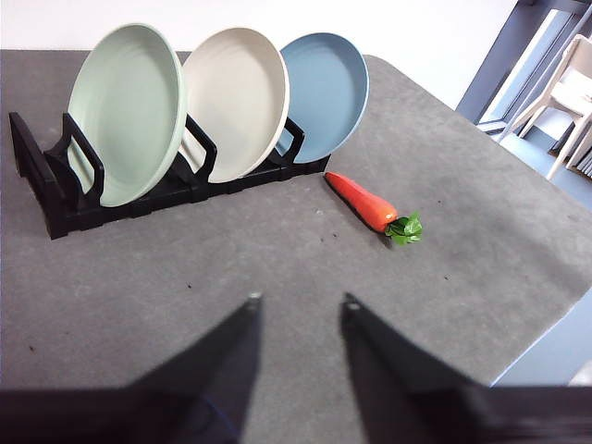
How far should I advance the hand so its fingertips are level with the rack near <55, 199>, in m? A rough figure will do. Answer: 0.28 m.
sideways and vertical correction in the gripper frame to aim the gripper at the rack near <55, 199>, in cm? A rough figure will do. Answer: Left: 24 cm / down: 5 cm.
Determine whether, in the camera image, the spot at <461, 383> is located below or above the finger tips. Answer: Below.
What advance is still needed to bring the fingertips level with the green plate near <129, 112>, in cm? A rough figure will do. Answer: 38 cm.
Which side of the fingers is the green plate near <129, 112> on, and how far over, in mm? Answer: Left: 198 mm.
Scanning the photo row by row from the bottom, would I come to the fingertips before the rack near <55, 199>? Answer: Yes.
